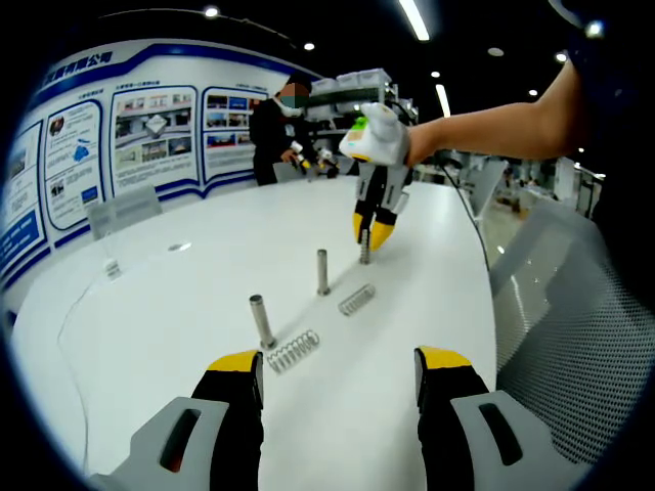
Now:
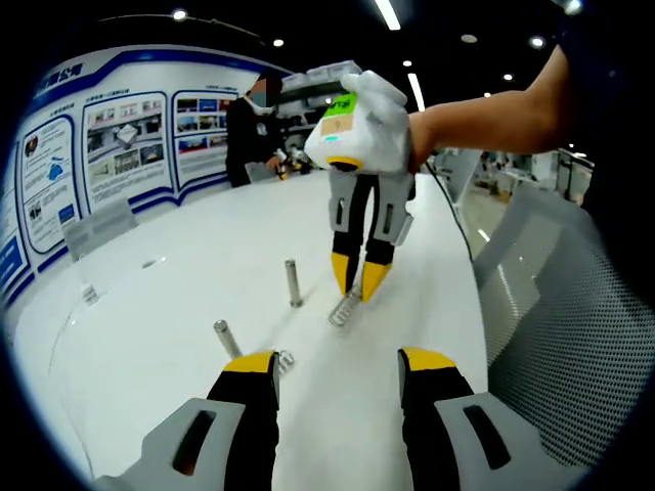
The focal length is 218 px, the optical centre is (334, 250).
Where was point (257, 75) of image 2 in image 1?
[287, 77]
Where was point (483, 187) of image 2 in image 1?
[505, 204]
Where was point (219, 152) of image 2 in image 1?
[247, 150]
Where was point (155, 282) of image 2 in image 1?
[181, 264]
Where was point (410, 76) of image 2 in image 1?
[438, 87]
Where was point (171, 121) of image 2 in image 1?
[200, 115]
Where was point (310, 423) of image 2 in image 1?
[328, 401]
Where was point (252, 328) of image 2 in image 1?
[278, 312]
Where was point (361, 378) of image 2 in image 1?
[379, 363]
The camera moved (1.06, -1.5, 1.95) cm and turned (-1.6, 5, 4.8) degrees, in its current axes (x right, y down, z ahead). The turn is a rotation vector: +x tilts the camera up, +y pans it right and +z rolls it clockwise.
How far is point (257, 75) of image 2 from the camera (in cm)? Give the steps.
Match in image 1: (287, 77)
Lens distortion: too large to triangulate
Depth ≈ 225.9 cm
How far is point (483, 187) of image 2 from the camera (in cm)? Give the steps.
Match in image 1: (505, 204)
Lens distortion: too large to triangulate
Depth ≈ 395.6 cm
